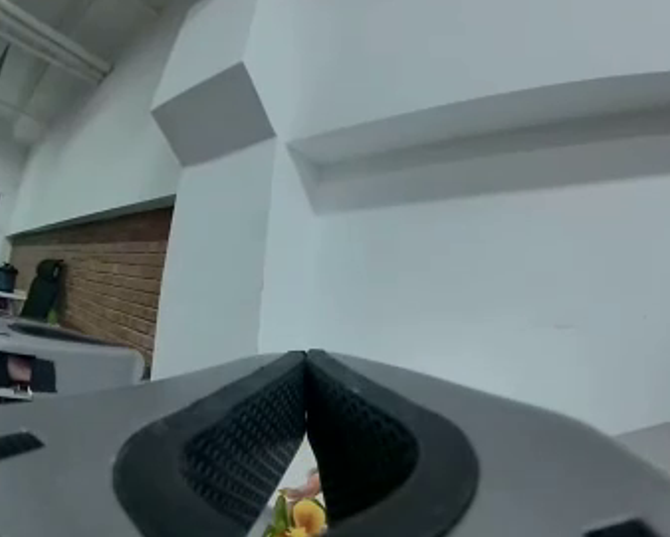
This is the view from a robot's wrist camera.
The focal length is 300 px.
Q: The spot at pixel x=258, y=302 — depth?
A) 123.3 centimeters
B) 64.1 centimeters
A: B
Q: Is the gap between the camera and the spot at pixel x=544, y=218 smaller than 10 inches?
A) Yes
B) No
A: B
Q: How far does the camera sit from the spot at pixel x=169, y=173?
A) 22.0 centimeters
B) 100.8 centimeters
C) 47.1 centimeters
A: B
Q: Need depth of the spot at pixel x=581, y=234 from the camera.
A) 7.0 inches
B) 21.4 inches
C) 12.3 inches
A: B
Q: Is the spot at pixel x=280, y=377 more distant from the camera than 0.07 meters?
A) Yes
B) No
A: A
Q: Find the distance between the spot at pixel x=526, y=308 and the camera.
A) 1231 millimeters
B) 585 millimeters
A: B
